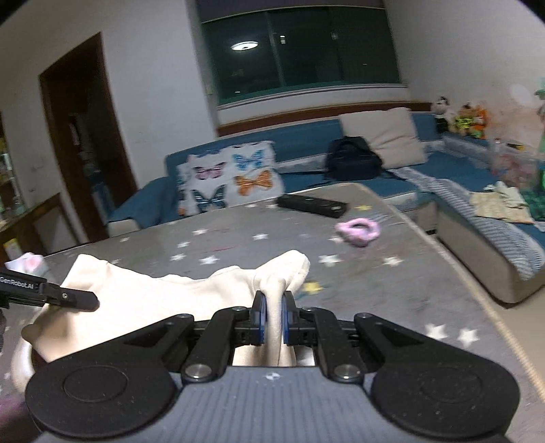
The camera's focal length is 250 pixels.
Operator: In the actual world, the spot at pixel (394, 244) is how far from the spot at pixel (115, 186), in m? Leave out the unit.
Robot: 2.61
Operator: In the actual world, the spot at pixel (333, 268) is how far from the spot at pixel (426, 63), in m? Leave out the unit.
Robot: 2.53
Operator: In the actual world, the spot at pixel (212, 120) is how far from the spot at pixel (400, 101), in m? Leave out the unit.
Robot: 1.91
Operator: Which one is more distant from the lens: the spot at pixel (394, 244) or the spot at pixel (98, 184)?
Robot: spot at pixel (98, 184)
